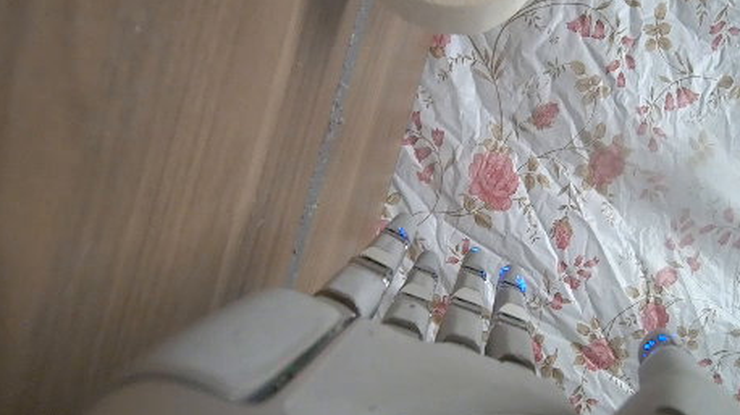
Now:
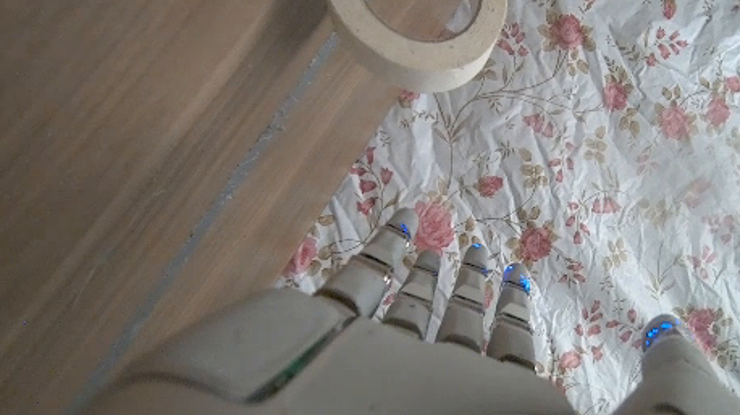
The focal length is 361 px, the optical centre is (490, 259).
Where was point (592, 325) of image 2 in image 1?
[683, 235]
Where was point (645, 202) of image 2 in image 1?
[728, 80]
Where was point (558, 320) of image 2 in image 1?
[645, 239]
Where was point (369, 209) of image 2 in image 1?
[429, 176]
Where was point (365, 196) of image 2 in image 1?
[423, 164]
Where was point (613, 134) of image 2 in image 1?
[676, 9]
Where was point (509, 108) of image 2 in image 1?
[550, 19]
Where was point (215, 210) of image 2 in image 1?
[306, 223]
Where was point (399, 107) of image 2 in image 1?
[433, 58]
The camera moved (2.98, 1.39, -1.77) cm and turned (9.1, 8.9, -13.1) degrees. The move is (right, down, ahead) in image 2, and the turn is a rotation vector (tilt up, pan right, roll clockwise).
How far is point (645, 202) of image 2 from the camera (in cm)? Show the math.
Same point in image 1: (728, 80)
Lens distortion: small, but non-square pixels can throw off triangulation
Depth ≈ 63.9 cm
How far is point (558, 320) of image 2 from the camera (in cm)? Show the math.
Same point in image 1: (645, 239)
Lens distortion: small
Without the rotation = (645, 239) rotated by (-9.1, -8.9, 13.1) degrees = (578, 324)
Disparity in x = 578 - 558 = 20 px
Pixels from centre = 578 - 490 = 88 px
Depth = (focal length · move right - pixels from centre · move ahead) / disparity = (361 · 2.98 - 88 · (-1.77)) / 20 = (1075.78 - (-155.76)) / 20 = 1231.54 / 20 = 61.6 cm
